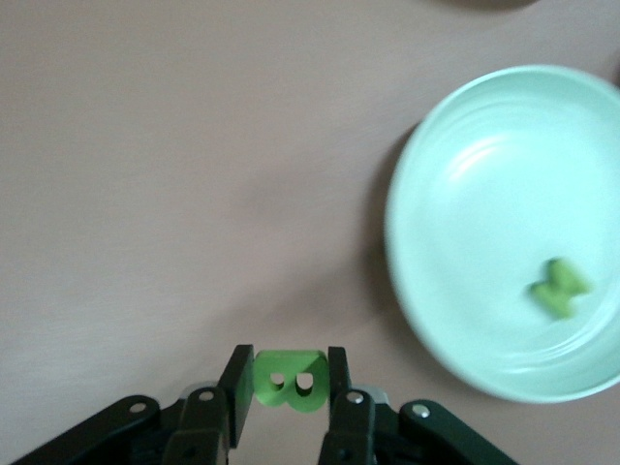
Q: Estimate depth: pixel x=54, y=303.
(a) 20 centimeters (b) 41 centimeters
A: a
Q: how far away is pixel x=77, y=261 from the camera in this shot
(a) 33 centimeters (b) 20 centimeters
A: b
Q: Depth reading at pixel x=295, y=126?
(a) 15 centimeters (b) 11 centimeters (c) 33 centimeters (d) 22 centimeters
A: d
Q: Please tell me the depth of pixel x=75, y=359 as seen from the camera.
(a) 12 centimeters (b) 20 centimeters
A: b
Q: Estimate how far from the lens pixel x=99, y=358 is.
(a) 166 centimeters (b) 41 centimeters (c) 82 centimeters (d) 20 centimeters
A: d
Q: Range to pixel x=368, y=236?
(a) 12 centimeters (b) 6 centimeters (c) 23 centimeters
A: c
